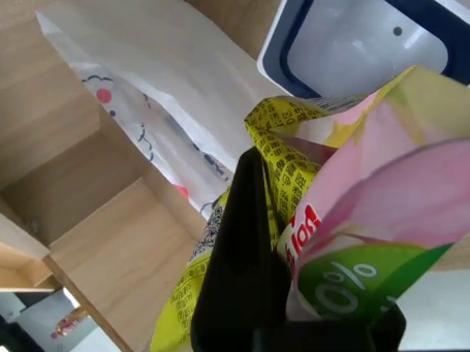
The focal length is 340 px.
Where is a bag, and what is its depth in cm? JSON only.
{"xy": [176, 83], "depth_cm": 26.8}
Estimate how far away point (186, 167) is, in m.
0.359
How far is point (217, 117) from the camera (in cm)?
26.8
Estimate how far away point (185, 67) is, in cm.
27.4
